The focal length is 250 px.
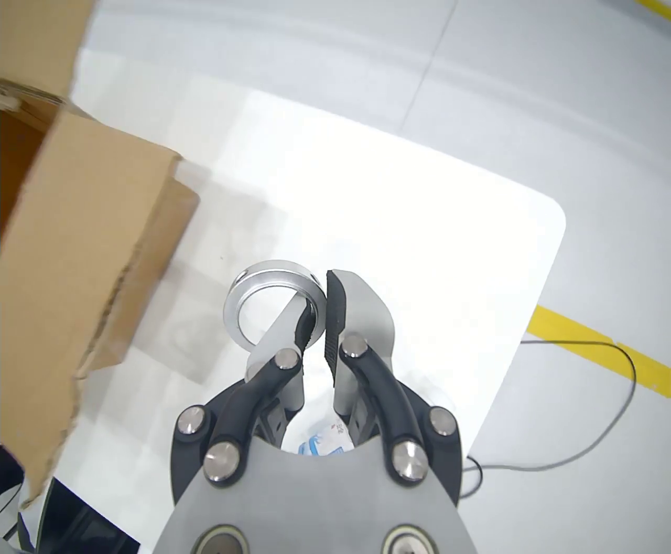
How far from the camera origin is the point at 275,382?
0.264ft

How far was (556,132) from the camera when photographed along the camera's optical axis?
841mm

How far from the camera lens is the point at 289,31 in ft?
3.128

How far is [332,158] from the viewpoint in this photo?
0.284 metres

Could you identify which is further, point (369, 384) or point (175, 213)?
point (175, 213)

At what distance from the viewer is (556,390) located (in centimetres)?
70.8

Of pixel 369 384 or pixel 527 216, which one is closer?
pixel 369 384

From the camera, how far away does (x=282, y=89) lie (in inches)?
36.51

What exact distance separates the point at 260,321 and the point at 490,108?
3.654 ft

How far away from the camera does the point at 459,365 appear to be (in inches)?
10.31

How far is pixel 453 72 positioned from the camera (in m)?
0.884

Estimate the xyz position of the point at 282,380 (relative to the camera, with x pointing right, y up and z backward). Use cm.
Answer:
(-1.5, -3.1, -8.1)

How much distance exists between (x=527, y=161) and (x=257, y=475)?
3.751 feet

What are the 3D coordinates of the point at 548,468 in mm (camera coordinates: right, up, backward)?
(635, -530, -695)

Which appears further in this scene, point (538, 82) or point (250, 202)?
point (538, 82)

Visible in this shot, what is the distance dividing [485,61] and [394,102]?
0.392m

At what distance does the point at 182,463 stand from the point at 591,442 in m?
1.104

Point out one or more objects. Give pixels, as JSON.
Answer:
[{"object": "black cable", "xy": [634, 383]}, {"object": "silver metal ring", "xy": [263, 307]}]
